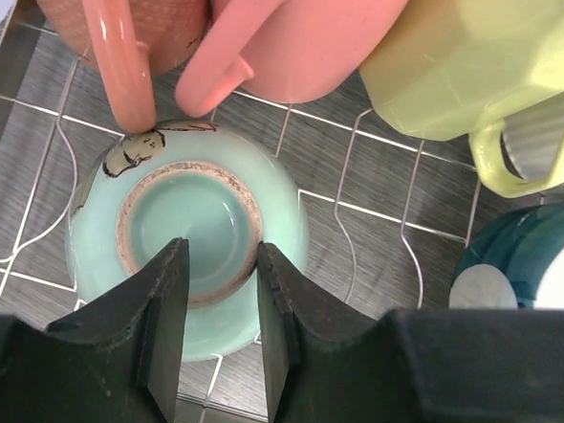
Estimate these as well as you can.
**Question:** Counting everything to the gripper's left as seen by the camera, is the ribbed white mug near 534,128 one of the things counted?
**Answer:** no

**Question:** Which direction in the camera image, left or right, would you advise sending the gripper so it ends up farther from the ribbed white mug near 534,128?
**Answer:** left

